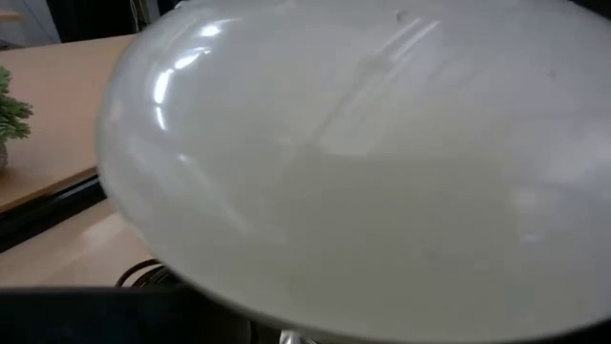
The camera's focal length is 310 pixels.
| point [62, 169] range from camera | 33.5cm |
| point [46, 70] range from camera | 64.4cm |
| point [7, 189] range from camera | 30.3cm |
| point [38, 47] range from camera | 80.6cm |
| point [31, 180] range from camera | 31.8cm |
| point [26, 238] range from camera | 24.2cm |
